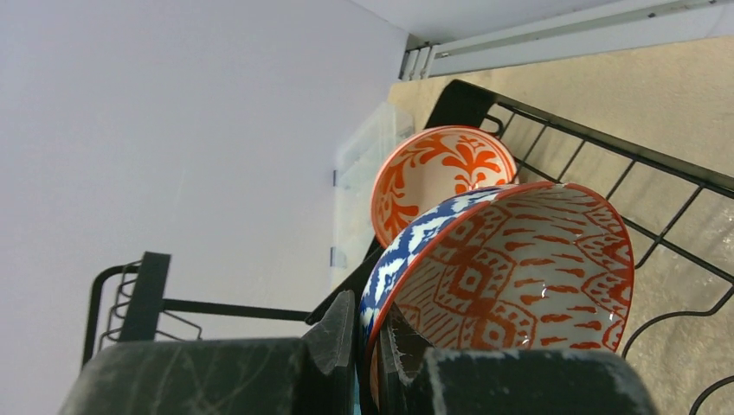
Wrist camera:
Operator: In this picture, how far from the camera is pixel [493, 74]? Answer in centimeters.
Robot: 35.4 centimeters.
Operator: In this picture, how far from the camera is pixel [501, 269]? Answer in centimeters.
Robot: 17.1 centimeters.
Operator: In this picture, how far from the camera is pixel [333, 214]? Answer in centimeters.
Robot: 56.0 centimeters.
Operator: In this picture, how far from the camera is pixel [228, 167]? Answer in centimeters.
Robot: 48.7 centimeters.
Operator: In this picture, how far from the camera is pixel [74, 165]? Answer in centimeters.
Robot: 42.2 centimeters.
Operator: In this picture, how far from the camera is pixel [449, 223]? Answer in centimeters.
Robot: 10.9 centimeters.
